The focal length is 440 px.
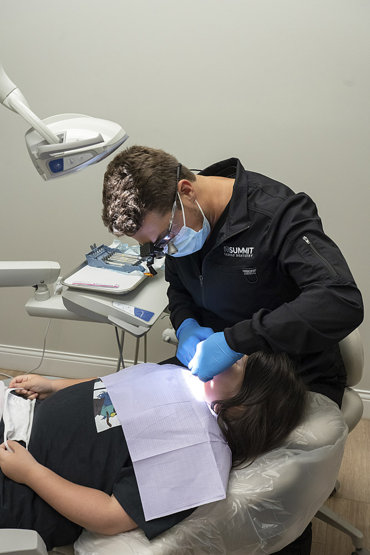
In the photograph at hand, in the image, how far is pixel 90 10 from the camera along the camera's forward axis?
1.88 metres

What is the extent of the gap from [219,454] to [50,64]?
180 cm

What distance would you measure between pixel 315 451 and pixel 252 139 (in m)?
1.32

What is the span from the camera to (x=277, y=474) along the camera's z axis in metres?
1.03

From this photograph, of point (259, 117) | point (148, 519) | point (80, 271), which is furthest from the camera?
point (259, 117)

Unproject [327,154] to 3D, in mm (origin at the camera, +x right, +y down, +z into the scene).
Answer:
(598, -515, 1866)

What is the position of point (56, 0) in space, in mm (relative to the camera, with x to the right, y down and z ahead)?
(-553, -1187, 1910)

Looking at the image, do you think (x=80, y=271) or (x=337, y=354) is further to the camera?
(x=80, y=271)

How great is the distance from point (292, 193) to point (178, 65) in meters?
0.95

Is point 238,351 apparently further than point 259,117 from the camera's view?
No

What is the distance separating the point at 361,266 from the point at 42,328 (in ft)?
5.64

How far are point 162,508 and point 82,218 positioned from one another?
5.07ft

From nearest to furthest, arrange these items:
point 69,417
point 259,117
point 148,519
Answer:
1. point 148,519
2. point 69,417
3. point 259,117

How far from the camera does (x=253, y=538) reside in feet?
3.36

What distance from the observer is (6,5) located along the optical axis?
197cm

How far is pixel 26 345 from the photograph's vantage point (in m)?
2.59

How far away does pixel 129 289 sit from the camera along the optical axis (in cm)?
147

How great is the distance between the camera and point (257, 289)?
1304 mm

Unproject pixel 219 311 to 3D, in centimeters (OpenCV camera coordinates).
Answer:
(11, 11, 142)

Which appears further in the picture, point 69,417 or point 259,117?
point 259,117

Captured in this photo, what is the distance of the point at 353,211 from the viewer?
1.94 meters

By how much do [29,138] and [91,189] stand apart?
3.71 feet

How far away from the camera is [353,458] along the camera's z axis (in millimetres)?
2016
